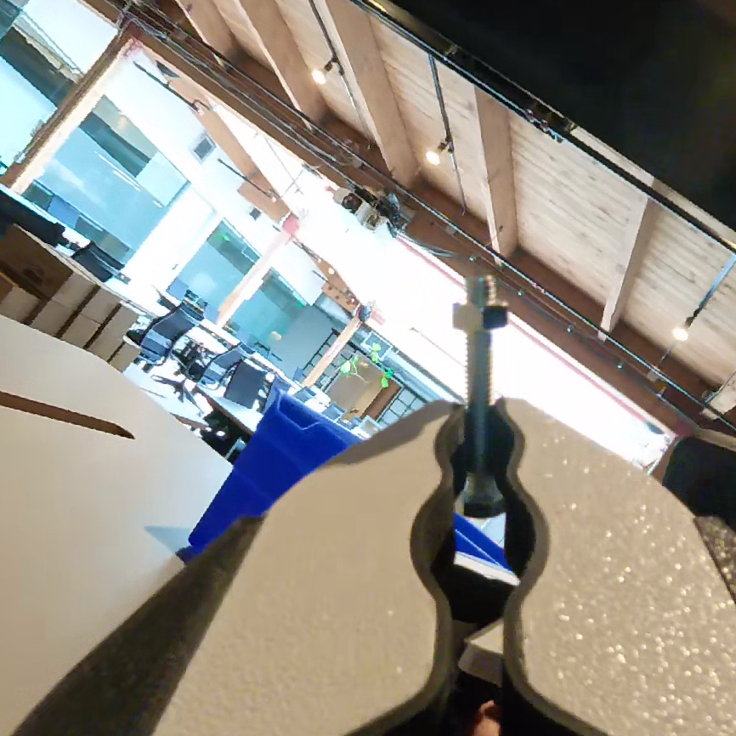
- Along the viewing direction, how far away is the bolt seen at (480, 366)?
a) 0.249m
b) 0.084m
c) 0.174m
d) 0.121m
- d) 0.121m
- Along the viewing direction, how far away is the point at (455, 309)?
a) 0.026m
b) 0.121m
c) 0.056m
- b) 0.121m
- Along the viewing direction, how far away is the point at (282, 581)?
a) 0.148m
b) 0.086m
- b) 0.086m
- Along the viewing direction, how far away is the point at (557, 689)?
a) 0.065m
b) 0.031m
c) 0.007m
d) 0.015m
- a) 0.065m
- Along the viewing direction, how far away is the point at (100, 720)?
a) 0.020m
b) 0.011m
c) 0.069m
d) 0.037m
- c) 0.069m
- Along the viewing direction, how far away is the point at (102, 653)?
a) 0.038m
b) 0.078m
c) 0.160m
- b) 0.078m
